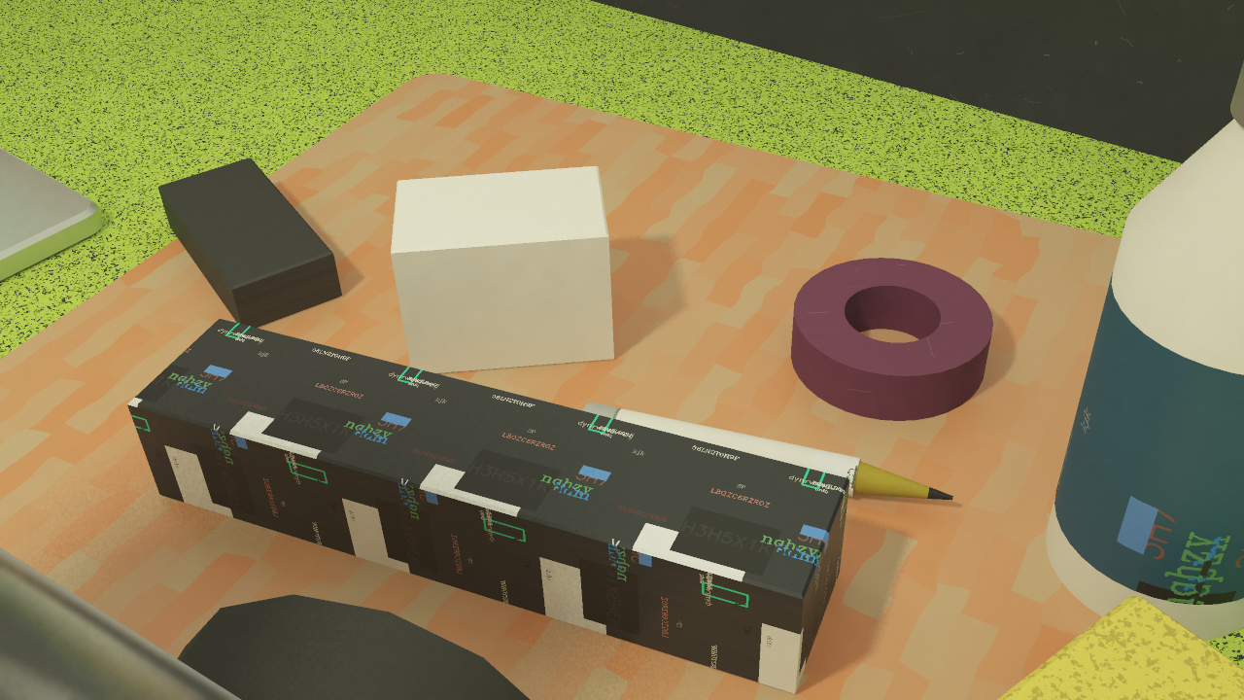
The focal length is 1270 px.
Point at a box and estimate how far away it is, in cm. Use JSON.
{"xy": [504, 496], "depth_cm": 33.7}
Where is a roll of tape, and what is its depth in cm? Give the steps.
Pixel: (883, 367)
Opposite edges: (792, 330), (988, 348)
Apparent size = sqrt((988 - 792)^2 + (348 - 330)^2) = 197 px
True size ≈ 6.3 cm
Depth = focal length * true size / apparent size = 1270 * 6.3 / 197 = 40.6 cm
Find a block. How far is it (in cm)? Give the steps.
Pixel: (250, 243)
Opposite edges: (203, 273), (295, 209)
Apparent size = sqrt((295 - 203)^2 + (273 - 209)^2) = 112 px
True size ≈ 4.2 cm
Depth = focal length * true size / apparent size = 1270 * 4.2 / 112 = 47.6 cm
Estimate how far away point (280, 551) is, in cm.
37.7
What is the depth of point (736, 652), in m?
0.330
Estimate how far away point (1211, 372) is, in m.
0.289
